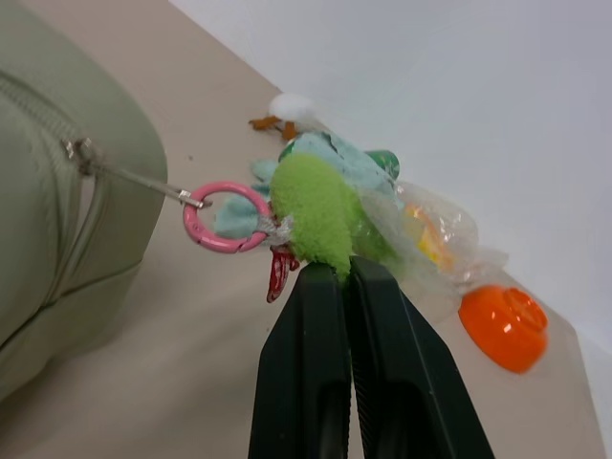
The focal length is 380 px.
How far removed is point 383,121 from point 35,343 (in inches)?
23.88

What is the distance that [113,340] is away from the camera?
21.2 cm

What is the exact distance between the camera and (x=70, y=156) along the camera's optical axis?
119mm

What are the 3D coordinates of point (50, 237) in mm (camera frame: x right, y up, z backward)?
(-76, -3, -114)

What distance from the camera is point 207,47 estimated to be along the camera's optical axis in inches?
27.62

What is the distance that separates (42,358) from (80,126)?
0.083 metres

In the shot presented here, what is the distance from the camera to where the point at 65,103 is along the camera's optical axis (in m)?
0.122

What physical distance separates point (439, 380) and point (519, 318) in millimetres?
441

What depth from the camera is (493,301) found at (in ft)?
1.458

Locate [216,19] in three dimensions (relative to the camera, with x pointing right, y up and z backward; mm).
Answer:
(-155, 387, -699)

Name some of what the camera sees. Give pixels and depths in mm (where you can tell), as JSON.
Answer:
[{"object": "pink ring", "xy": [222, 218]}, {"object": "keychain", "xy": [320, 215], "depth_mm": 98}]

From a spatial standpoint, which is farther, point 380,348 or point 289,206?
point 289,206

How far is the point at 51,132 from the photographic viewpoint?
117 millimetres

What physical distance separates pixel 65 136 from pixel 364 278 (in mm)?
104

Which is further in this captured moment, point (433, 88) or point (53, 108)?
point (433, 88)

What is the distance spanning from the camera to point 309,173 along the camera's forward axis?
0.110 metres

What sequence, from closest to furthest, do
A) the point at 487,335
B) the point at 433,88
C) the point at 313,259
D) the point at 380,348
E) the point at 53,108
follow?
the point at 380,348 → the point at 313,259 → the point at 53,108 → the point at 487,335 → the point at 433,88

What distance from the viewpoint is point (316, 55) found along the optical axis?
652mm
